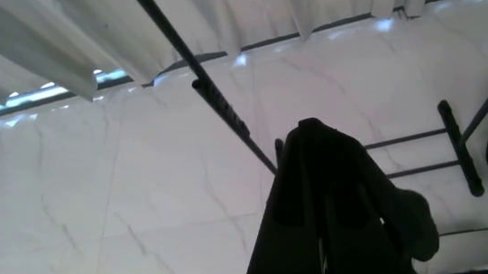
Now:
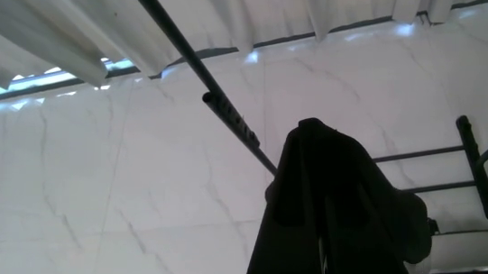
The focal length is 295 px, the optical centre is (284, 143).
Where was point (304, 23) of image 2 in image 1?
[288, 25]
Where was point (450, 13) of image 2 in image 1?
[425, 7]
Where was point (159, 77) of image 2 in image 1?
[151, 84]
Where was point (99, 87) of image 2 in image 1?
[92, 99]
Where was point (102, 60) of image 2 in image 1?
[94, 73]
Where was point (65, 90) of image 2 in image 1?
[58, 104]
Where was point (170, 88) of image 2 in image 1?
[163, 95]
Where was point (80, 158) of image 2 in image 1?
[78, 167]
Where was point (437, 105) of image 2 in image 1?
[419, 92]
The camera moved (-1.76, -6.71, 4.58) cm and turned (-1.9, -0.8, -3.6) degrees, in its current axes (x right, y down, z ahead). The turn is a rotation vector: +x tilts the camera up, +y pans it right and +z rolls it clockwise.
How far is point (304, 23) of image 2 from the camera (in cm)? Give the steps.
Same point in image 1: (288, 25)
Lens distortion: small
Corrected for the turn = (288, 25) rotated by (1.9, 0.8, 3.6) degrees = (300, 14)
Parallax in y = 14 - 23 = -9 px, too small to triangulate
Depth by eye: about 145.1 cm
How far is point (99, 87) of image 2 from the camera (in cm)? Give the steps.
Same point in image 1: (92, 99)
Lens distortion: small
Corrected for the turn = (92, 99) rotated by (1.9, 0.8, 3.6) degrees = (100, 78)
Parallax in y = 78 - 87 = -9 px, too small to triangulate
Depth by eye: about 167.4 cm
